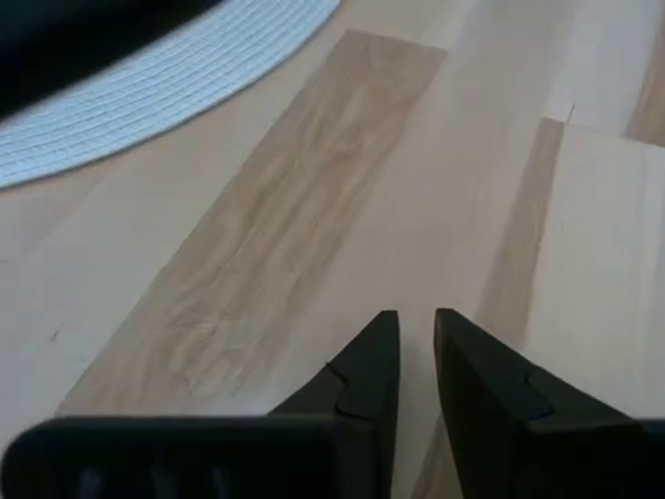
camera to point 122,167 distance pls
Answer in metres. approx. 0.171 m
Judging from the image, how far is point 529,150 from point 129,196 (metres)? approx. 0.143 m
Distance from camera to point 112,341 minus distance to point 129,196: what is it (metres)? approx. -0.029 m
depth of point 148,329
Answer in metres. approx. 0.135 m
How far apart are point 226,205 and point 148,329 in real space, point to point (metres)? approx. 0.047 m
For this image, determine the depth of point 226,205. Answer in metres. approx. 0.156 m
